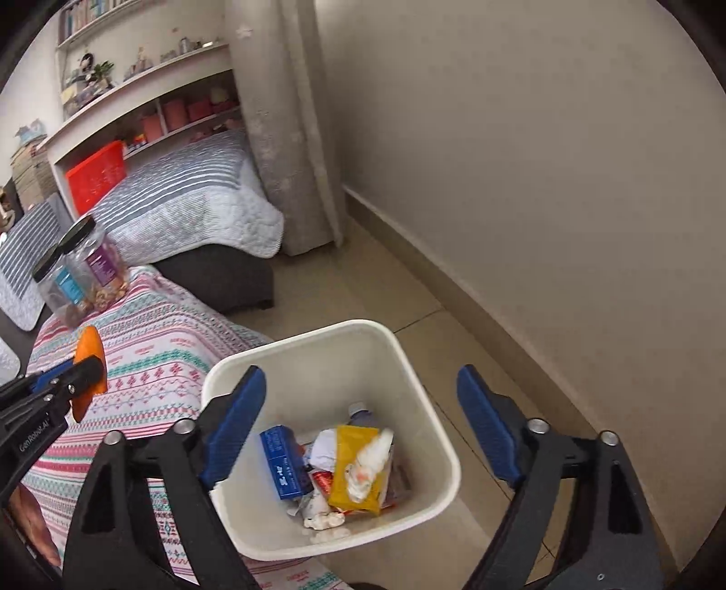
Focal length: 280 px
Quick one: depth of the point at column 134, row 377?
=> Around 0.271 m.
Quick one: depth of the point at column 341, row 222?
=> Around 0.757 m.
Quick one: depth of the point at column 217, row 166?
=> Around 0.469 m.
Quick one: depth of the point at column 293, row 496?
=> Around 0.304 m.
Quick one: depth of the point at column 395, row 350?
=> Around 0.283 m.
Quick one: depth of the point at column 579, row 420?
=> Around 0.353 m.
